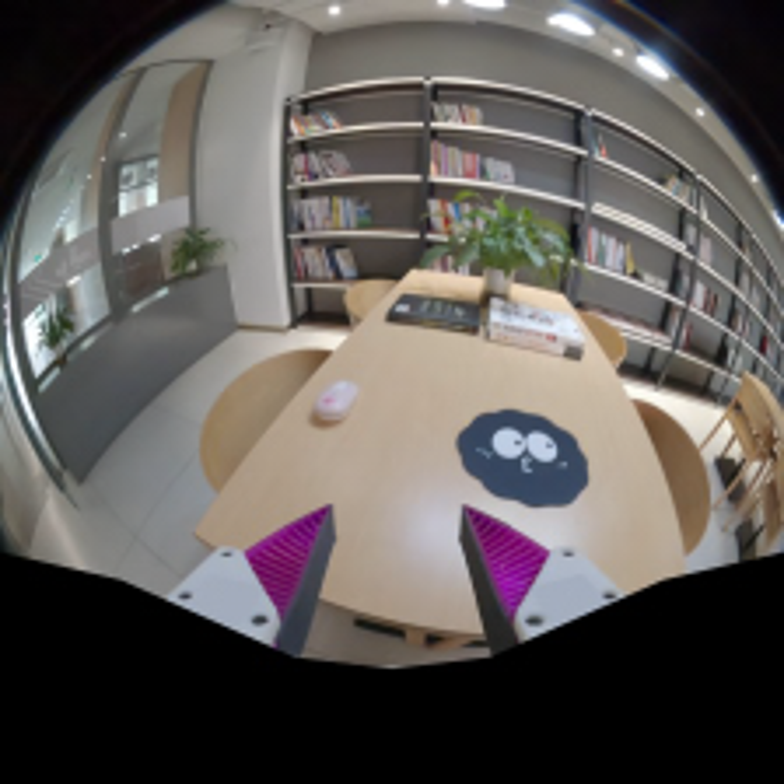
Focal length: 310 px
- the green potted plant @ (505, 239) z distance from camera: 73.0 cm
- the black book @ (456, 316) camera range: 78.7 cm
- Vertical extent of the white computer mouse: 2.5 cm
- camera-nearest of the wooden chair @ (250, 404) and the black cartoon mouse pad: the black cartoon mouse pad
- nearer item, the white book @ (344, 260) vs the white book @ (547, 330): the white book @ (547, 330)
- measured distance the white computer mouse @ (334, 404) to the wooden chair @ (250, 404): 27.5 cm
